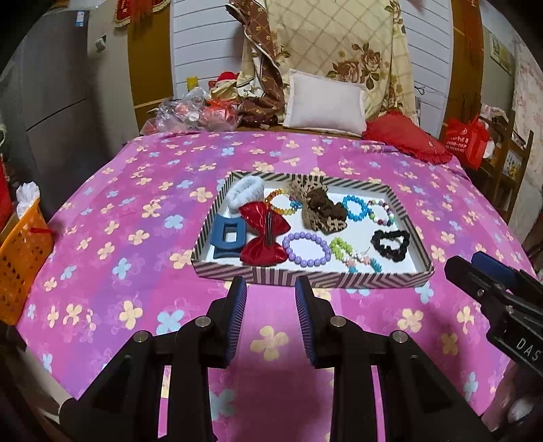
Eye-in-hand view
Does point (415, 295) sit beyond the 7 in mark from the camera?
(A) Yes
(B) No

(A)

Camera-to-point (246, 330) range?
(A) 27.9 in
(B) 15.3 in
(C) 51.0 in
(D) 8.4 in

(D)

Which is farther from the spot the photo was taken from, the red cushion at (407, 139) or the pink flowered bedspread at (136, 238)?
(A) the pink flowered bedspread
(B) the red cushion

(B)

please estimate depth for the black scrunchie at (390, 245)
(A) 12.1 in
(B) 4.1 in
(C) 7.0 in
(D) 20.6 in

(A)

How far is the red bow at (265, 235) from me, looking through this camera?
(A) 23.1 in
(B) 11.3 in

(B)

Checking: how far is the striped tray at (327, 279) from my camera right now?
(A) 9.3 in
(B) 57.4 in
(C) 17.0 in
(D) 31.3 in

(A)

